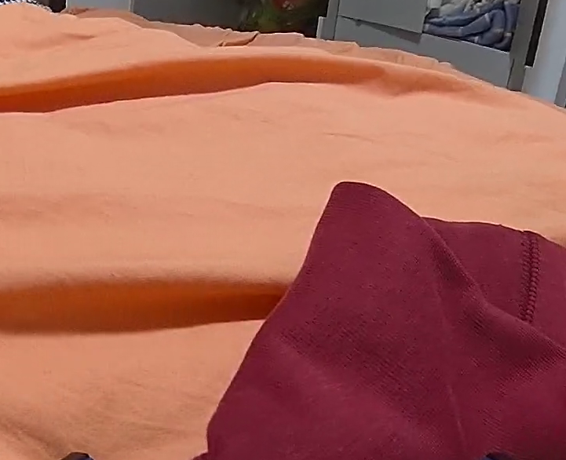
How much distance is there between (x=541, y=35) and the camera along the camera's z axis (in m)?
2.152

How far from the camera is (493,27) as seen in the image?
86.62 inches

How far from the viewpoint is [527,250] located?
17.9 centimetres

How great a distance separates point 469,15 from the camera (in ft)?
7.255

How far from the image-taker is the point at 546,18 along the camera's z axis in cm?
211.9

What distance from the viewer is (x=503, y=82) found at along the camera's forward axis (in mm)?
2247

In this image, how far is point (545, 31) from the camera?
84.22 inches

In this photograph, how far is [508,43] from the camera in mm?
2204
